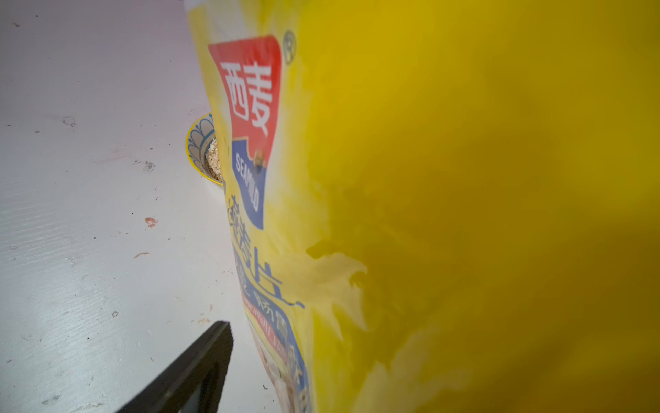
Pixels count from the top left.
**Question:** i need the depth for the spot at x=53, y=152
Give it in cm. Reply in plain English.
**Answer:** The z-distance from the camera to the spot at x=53, y=152 is 25.7 cm.

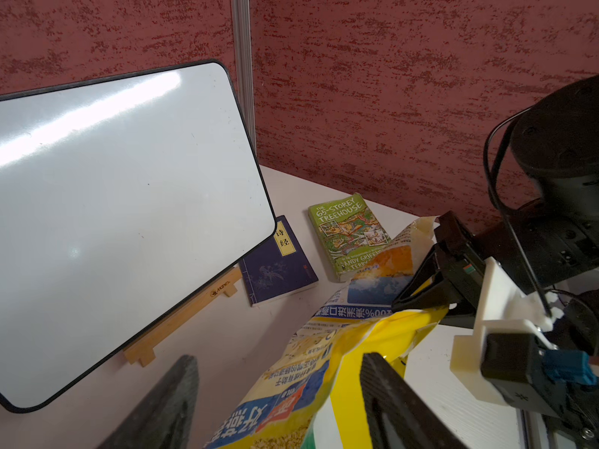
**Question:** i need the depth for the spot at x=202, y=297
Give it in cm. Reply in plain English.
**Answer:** The z-distance from the camera to the spot at x=202, y=297 is 38.2 cm.

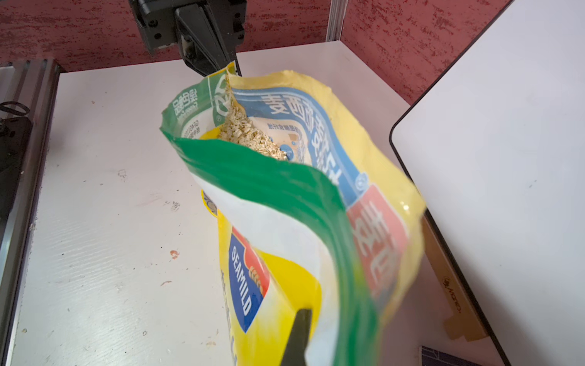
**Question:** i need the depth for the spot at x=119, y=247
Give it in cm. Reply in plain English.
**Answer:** The z-distance from the camera to the spot at x=119, y=247 is 35.8 cm.

